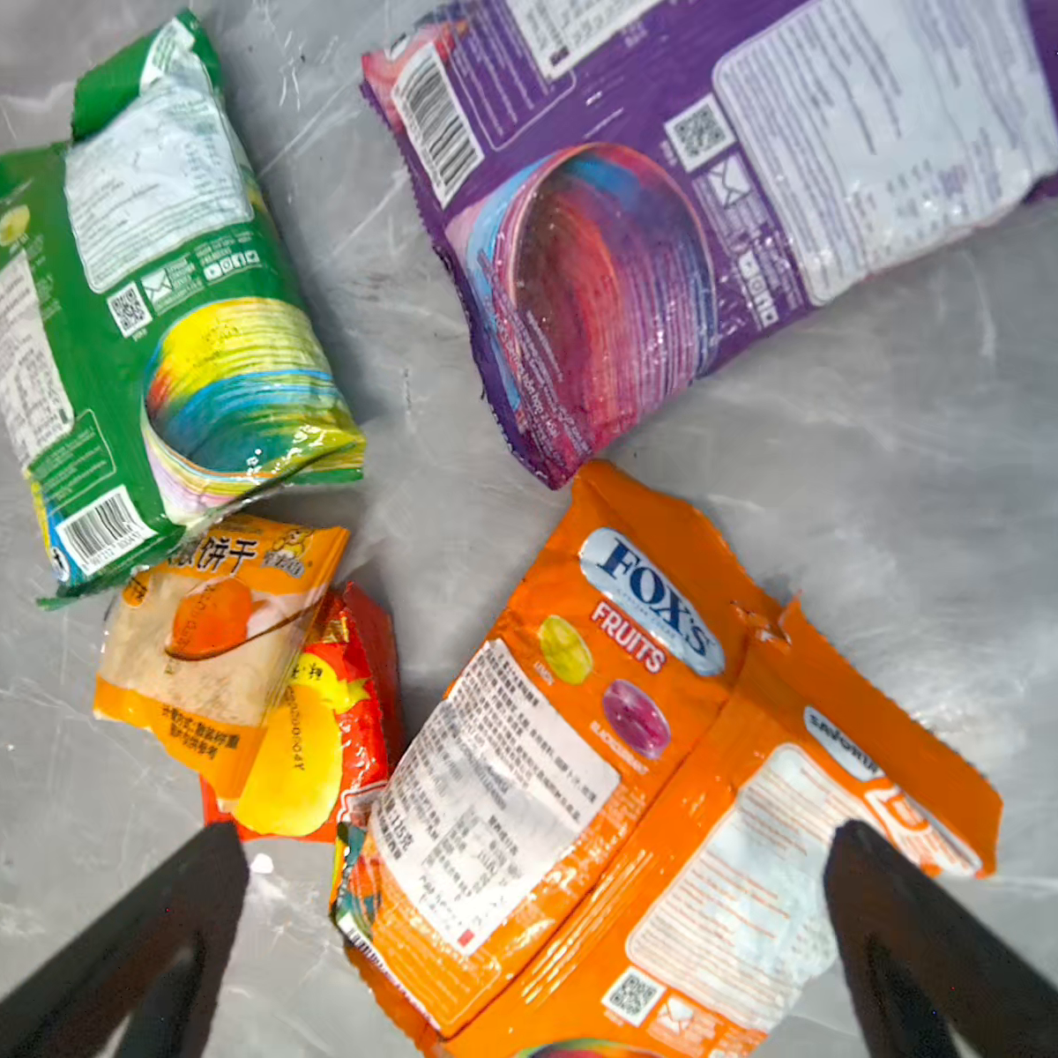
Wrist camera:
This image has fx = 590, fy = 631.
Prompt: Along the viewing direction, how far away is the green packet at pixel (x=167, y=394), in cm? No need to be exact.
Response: 18cm

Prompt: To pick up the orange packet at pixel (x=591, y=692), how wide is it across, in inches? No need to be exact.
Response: 2in

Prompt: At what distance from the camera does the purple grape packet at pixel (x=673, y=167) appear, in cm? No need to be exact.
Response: 14cm

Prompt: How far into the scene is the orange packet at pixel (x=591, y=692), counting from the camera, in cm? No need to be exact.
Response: 15cm

